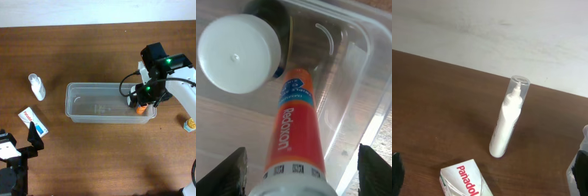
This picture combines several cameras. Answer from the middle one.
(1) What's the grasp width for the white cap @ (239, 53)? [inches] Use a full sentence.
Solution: The width of the white cap @ (239, 53) is 1.2 inches.
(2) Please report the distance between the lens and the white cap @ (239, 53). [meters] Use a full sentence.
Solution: Measured from the camera, the white cap @ (239, 53) is 0.072 meters away.
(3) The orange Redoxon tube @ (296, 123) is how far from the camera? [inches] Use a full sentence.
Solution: The orange Redoxon tube @ (296, 123) sits 3.9 inches from the camera.
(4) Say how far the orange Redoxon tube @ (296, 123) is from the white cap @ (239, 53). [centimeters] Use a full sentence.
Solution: The orange Redoxon tube @ (296, 123) and the white cap @ (239, 53) sit about 4.6 centimeters from each other.
